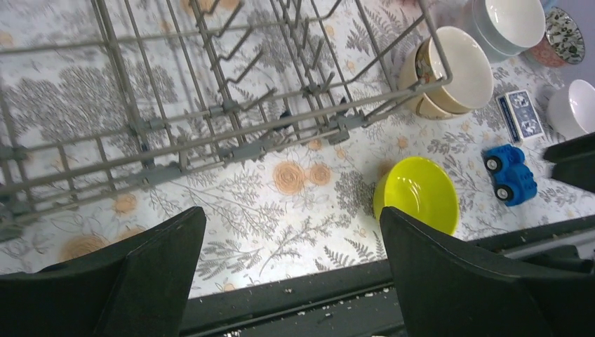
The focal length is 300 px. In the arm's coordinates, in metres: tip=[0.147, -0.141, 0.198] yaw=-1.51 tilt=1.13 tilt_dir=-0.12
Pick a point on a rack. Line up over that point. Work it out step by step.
Rack: pixel (31, 203)
Spot straight below the gripper: (231, 225)
Gap right in the picture ≈ -0.178 m
Gap up in the picture ≈ 0.014 m
Picture right, in the arm's axes = (cos(yaw), sin(yaw)) = (cos(-1.51), sin(-1.51)) = (0.061, -0.998)
Picture up, in the arm's axes = (-sin(yaw), cos(yaw)) = (0.998, 0.061)
Move = gap right × picture right + gap up × picture up = -0.178 × (0.061, -0.998) + 0.014 × (0.998, 0.061) = (0.003, 0.178) m
Goal = tip + move = (0.147, -0.141) + (0.003, 0.178) = (0.150, 0.037) m
Distance to move = √(0.003² + 0.178²) = 0.178 m
Lined up before moving (within 0.02 m)? 0.178 ≥ 0.02, so no
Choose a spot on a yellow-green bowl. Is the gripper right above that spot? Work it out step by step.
Yellow-green bowl: pixel (416, 187)
Spot straight below the gripper: (231, 225)
Gap right in the picture ≈ 0.239 m
Gap up in the picture ≈ 0.055 m
Picture right, in the arm's axes = (cos(yaw), sin(yaw)) = (cos(-1.51), sin(-1.51)) = (0.061, -0.998)
Picture up, in the arm's axes = (-sin(yaw), cos(yaw)) = (0.998, 0.061)
Move = gap right × picture right + gap up × picture up = 0.239 × (0.061, -0.998) + 0.055 × (0.998, 0.061) = (0.069, -0.235) m
Goal = tip + move = (0.147, -0.141) + (0.069, -0.235) = (0.216, -0.376) m
Distance to move = √(0.069² + (-0.235)²) = 0.245 m
Lined up (within 0.02 m)? 0.245 ≥ 0.02, so no
